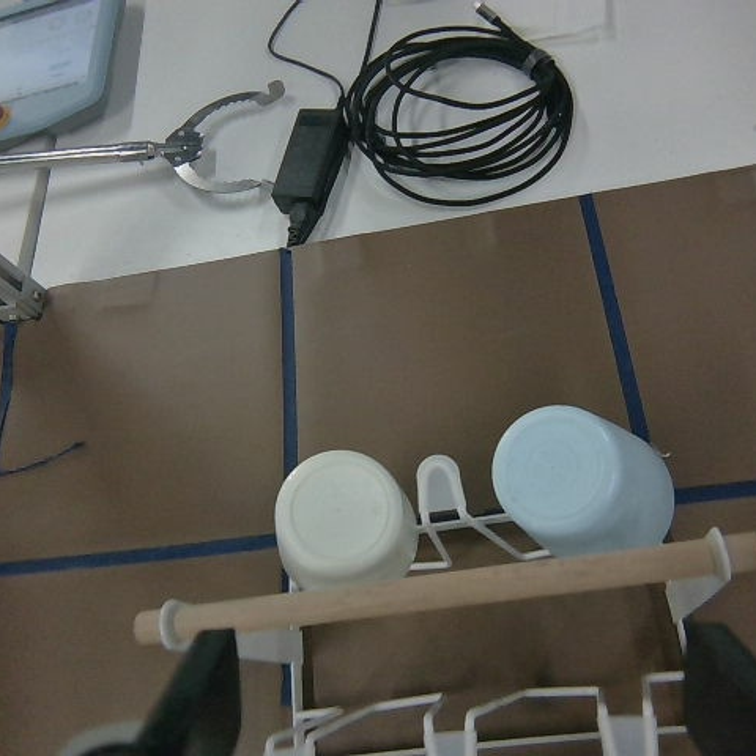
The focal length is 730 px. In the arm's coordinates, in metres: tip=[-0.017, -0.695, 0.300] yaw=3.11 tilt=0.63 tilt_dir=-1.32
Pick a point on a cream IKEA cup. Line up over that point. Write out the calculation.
Cream IKEA cup: at (345, 528)
Going straight down, the gripper lands at: (536, 717)
Gap right in the image ~ -0.066 m
Gap up in the image ~ 0.069 m
Image right, in the arm's axes = (cos(yaw), sin(yaw)) = (cos(3.11), sin(3.11)) = (-1.000, 0.032)
Image up, in the arm's axes = (-sin(yaw), cos(yaw)) = (-0.032, -1.000)
Move = gap right * image right + gap up * image up = -0.066 * (-1.000, 0.032) + 0.069 * (-0.032, -1.000) = (0.064, -0.071) m
Target = tip + move = (-0.017, -0.695) + (0.064, -0.071) = (0.047, -0.766) m
Length of the move = sqrt(0.064**2 + (-0.071)**2) = 0.096 m
Lined up already (within 0.02 m)? 0.096 >= 0.02, so no
